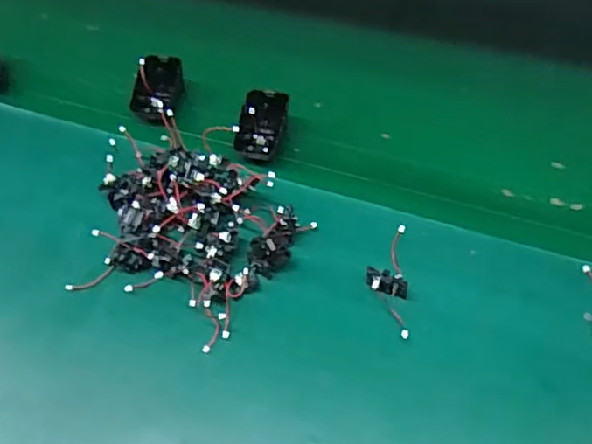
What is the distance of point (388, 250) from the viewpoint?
495 millimetres

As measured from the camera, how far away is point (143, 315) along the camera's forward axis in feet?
1.588

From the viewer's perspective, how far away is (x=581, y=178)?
1.752ft

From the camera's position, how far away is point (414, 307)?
46.8 cm

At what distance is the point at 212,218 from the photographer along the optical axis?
512 mm

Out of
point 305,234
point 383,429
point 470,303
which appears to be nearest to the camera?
point 383,429

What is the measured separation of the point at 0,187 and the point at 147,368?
0.249 metres

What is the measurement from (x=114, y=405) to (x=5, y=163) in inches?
11.17

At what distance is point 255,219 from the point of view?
527mm

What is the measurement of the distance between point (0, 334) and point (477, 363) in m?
0.375

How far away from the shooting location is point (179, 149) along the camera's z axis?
1.754ft

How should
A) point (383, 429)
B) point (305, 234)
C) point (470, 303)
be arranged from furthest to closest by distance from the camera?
point (305, 234), point (470, 303), point (383, 429)

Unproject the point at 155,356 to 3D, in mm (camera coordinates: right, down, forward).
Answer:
(-109, 104, 464)

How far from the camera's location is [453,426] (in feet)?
1.380

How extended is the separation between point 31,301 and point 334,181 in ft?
0.934

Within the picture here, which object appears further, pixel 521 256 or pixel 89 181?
pixel 89 181

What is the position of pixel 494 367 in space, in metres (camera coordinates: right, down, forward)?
(0.145, 0.106, 0.439)

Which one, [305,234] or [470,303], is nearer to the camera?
[470,303]

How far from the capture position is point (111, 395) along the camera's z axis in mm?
452

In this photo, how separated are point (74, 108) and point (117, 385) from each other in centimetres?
35.2

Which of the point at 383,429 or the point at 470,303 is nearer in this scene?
the point at 383,429

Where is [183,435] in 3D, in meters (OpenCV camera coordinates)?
(-0.082, 0.155, 0.435)

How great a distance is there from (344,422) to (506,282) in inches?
6.73
